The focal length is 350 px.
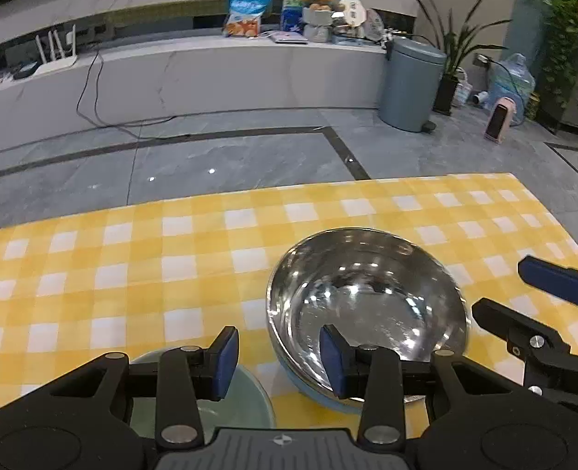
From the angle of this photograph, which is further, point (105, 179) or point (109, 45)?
point (109, 45)

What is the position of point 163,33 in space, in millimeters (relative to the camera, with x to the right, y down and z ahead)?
(-573, -947, 1340)

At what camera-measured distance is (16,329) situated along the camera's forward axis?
22.5 centimetres

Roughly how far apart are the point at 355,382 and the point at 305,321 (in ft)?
0.36

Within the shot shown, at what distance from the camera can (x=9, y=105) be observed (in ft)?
3.46

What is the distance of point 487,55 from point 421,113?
3.421ft

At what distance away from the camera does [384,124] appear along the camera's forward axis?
150.3 centimetres

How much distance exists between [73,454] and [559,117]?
2.92m

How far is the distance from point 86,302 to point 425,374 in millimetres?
272

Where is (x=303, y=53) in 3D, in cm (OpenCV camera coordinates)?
(6.5, -77.9, 134.2)

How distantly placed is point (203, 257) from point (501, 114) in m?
1.78

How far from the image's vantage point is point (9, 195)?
3.145 ft

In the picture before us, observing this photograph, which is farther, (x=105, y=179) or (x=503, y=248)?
(x=105, y=179)

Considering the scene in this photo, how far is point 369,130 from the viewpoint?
1433 mm

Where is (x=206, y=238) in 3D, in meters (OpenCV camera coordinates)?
(-0.079, 0.003, 0.323)

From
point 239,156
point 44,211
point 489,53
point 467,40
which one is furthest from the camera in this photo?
point 489,53

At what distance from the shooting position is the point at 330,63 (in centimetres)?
140.1

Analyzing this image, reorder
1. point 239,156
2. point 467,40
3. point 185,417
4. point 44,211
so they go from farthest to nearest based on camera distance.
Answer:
point 467,40
point 239,156
point 44,211
point 185,417

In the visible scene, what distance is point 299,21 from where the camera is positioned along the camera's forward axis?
56.42 inches

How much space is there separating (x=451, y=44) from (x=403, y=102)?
1.863 feet

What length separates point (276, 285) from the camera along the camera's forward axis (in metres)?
0.20

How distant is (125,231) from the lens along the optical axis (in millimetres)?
320

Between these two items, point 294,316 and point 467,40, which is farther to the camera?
point 467,40
